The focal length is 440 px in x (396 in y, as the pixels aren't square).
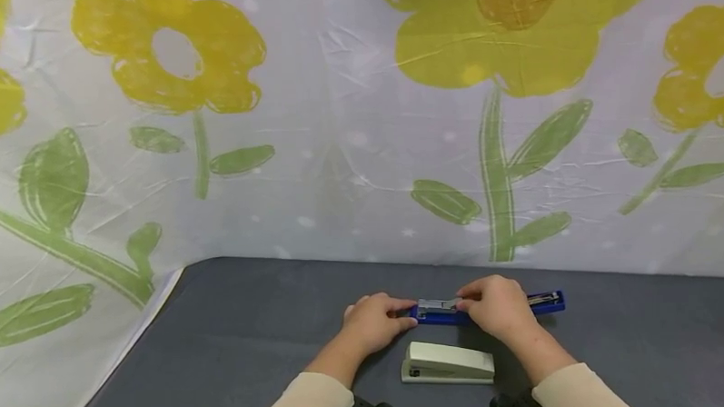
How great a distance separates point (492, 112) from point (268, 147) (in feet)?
0.955

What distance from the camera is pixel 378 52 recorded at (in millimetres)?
472

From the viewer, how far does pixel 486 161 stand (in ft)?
1.832

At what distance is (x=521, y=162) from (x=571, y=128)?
3.08 inches

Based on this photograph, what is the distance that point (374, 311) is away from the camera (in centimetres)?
58.6

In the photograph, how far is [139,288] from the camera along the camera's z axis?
26.31 inches

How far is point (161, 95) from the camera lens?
553 millimetres

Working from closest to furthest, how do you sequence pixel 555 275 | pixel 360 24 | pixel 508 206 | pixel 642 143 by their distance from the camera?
pixel 360 24, pixel 642 143, pixel 508 206, pixel 555 275

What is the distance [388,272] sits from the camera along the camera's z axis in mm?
735

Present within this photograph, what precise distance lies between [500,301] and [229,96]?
425 mm

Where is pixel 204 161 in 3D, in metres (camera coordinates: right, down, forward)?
(-0.209, -0.063, 0.625)

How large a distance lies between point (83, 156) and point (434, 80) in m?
0.393

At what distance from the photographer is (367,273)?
735mm

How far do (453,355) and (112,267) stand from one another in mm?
447

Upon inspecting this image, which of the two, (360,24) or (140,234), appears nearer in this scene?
(360,24)

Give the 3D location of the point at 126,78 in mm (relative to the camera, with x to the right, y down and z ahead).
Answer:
(-253, -151, 520)

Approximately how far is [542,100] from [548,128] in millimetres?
49

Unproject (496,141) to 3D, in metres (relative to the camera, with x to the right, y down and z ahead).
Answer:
(0.169, -0.088, 0.535)

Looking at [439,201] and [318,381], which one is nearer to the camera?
[318,381]

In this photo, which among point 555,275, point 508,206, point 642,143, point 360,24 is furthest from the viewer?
point 555,275

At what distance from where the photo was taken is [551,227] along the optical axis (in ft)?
2.103

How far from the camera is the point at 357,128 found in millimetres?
549
